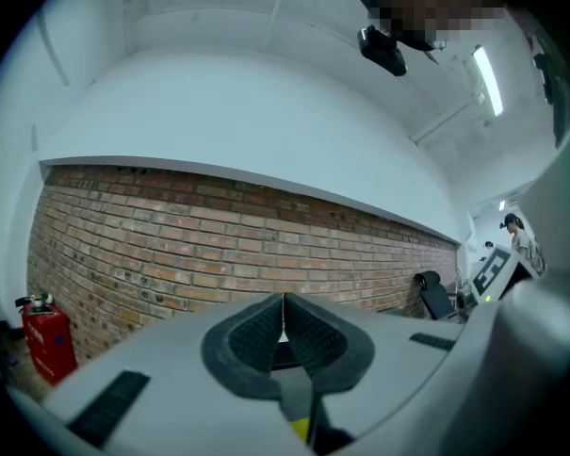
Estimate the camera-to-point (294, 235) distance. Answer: around 69.5 centimetres
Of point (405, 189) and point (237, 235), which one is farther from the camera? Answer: point (405, 189)
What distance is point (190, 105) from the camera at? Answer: around 50.8 centimetres
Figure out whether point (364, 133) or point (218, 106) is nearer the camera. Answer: point (218, 106)
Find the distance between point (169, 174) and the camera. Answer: around 55.3 centimetres
